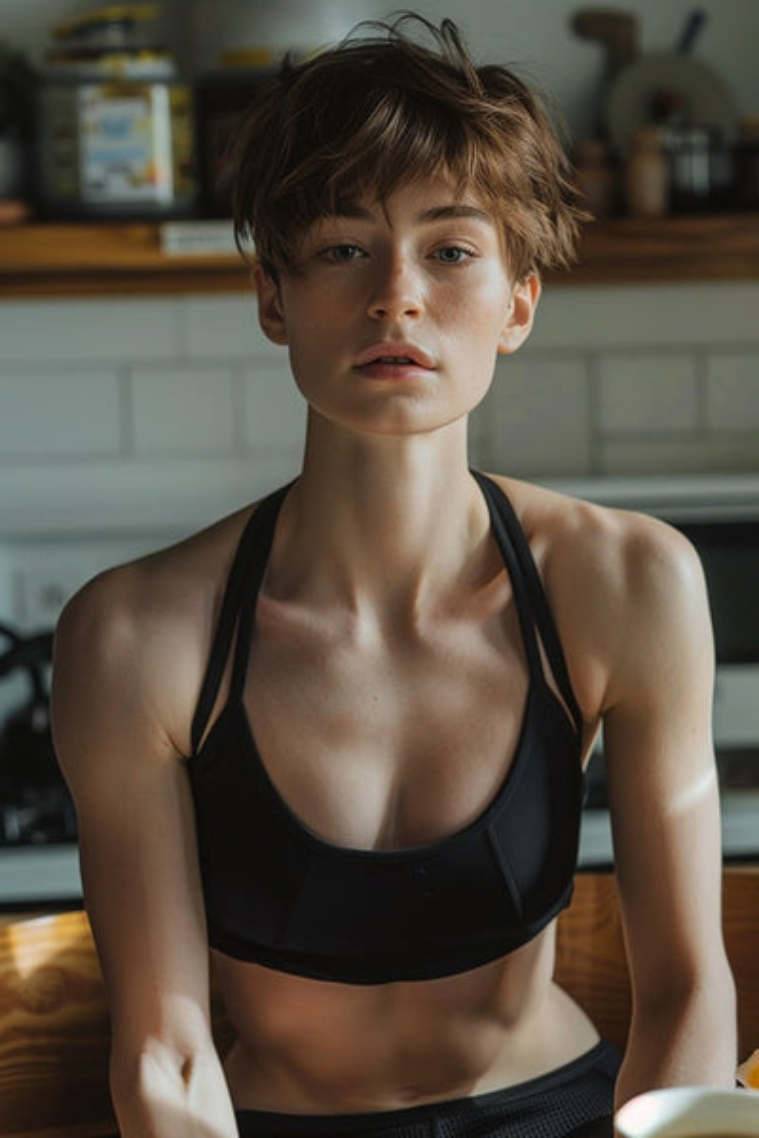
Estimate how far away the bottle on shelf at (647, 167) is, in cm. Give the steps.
Endpoints: (647, 128), (647, 217)
Real size ≈ 11.8 cm
Size in pixels = 217 − 128 = 89 px
Focal length ≈ 1690 px
Depth = focal length × real size / size in pixels = 1690 × 11.8 / 89 = 224.1 cm
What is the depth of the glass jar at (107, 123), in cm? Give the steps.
Endpoints: (116, 5), (116, 216)
Real size ≈ 26.7 cm
Size in pixels = 216 − 5 = 211 px
Depth = focal length × real size / size in pixels = 1690 × 26.7 / 211 = 213.9 cm
